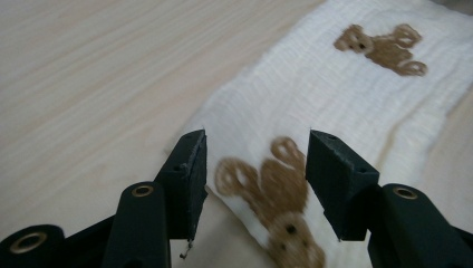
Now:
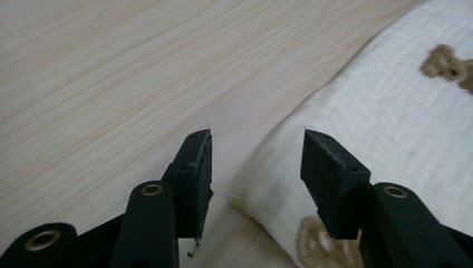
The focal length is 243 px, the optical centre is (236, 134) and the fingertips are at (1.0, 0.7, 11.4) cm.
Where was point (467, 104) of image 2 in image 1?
[371, 70]
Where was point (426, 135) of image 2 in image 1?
[335, 96]
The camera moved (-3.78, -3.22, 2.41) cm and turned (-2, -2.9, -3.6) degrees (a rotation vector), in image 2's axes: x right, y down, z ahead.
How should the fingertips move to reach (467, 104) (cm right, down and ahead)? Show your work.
Match in image 1: (371, 70)
Lens distortion: small
Corrected for the turn = (371, 70) rotated by (2, 2.9, 3.6) degrees = (393, 68)
Shift in x = 393 - 467 = -74 px
Pixels from centre = 393 - 236 = 157 px
Depth = (focal length × move right - pixels from centre × move ahead) / shift = (243 × (-3.78) - 157 × 2.41) / (-74) = (-918.54 - 378.37) / (-74) = -1296.91 / (-74) = 17.5 cm
Right of the camera ≈ 16.8 cm
Down from the camera ≈ -2.2 cm
From the fingertips = (right, down, depth) - fingertips = (16.8, -2.2, 17.5) - (1.0, 0.7, 11.4) = (15.8, -2.9, 6.1) cm
Between the fingers? no
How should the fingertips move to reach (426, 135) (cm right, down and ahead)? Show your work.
Match in image 1: (335, 96)
Lens distortion: small
Corrected for the turn = (335, 96) rotated by (2, 2.9, 3.6) degrees = (353, 93)
Shift in x = 353 - 426 = -73 px
Pixels from centre = 353 - 236 = 117 px
Depth = (focal length × move right - pixels from centre × move ahead) / shift = (243 × (-3.78) - 117 × 2.41) / (-73) = (-918.54 - 281.97) / (-73) = -1200.51 / (-73) = 16.4 cm
Right of the camera ≈ 13.0 cm
Down from the camera ≈ 0.1 cm
From the fingertips = (right, down, depth) - fingertips = (13.0, 0.1, 16.4) - (1.0, 0.7, 11.4) = (12.0, -0.6, 5.0) cm
Between the fingers? no
